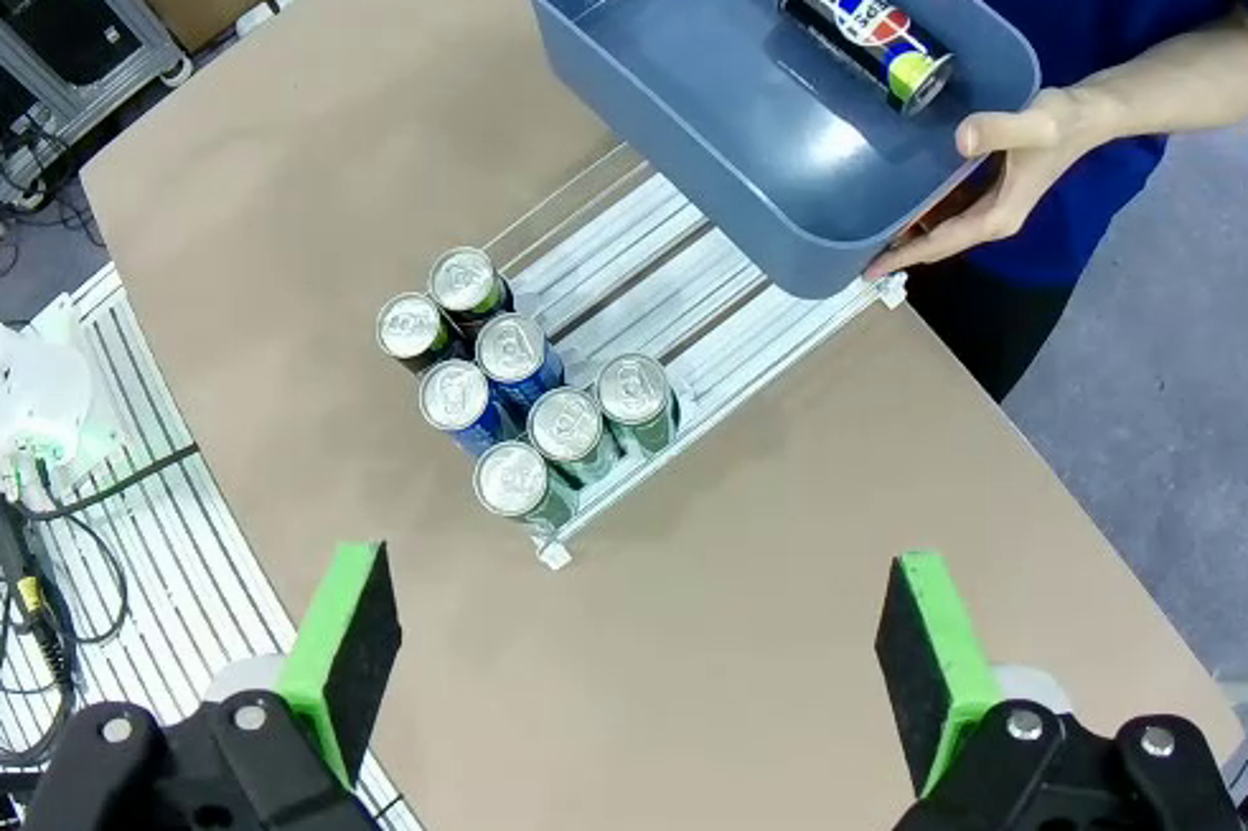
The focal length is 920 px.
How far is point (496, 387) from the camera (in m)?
0.66
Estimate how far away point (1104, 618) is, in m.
0.67
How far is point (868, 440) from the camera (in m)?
0.74
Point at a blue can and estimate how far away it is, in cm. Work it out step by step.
Position in the image: (458, 405)
Edges: (434, 424), (491, 392)
Size in the image = sqrt((491 - 434)^2 + (424 - 392)^2) = 65 px
True size: about 4.8 cm
Depth = focal length * true size / size in the image = 920 * 4.8 / 65 = 67.9 cm
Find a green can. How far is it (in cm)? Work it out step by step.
Position in the image: (634, 387)
Edges: (608, 420), (669, 389)
Size in the image = sqrt((669 - 608)^2 + (420 - 389)^2) = 68 px
True size: about 4.7 cm
Depth = focal length * true size / size in the image = 920 * 4.7 / 68 = 63.6 cm
